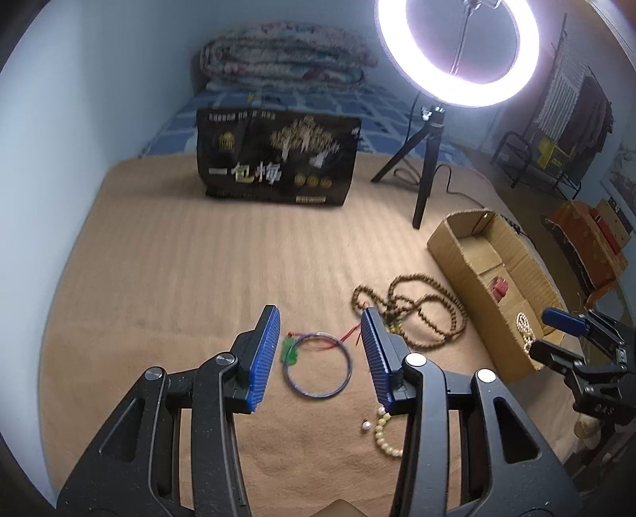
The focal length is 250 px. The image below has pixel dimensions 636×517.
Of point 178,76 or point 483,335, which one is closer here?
point 483,335

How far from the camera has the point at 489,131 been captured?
5.200 feet

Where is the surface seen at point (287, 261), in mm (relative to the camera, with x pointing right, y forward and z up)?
(-39, 309, -14)

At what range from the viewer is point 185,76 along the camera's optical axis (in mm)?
640

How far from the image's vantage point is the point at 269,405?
0.648 ft

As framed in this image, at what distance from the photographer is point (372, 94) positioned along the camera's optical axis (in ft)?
3.44

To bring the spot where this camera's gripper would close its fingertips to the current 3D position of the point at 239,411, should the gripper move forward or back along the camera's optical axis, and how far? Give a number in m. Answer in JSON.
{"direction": "back", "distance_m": 0.069}

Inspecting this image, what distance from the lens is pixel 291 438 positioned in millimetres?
179

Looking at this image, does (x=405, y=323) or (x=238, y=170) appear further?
(x=238, y=170)

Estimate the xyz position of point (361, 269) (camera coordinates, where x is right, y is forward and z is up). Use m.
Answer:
(0.056, 0.318, -0.024)

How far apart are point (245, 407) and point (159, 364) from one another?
0.694 feet

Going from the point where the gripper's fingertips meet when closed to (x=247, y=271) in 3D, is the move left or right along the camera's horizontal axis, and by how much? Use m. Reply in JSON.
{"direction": "left", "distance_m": 0.087}

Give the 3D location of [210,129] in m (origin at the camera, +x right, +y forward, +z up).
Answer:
(-0.153, 0.291, 0.170)

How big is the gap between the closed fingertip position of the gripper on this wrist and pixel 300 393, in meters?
0.13

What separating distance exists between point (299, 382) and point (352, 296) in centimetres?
12.0

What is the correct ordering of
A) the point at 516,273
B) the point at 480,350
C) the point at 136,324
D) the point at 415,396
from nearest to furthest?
the point at 415,396 → the point at 136,324 → the point at 480,350 → the point at 516,273

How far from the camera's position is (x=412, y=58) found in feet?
0.76

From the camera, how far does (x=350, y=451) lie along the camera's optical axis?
0.576ft

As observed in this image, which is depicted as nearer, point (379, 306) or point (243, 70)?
point (379, 306)

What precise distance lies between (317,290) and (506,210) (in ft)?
1.89

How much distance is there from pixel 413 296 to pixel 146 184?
485 mm

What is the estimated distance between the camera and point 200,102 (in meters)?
0.72

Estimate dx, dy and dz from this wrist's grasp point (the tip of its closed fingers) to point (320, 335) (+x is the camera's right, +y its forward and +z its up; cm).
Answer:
(0.2, 12.0, -5.5)

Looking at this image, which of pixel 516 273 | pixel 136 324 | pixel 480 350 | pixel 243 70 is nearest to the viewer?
pixel 136 324

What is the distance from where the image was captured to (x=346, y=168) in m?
0.34

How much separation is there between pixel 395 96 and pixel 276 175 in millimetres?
1162

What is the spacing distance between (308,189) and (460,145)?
1974 millimetres
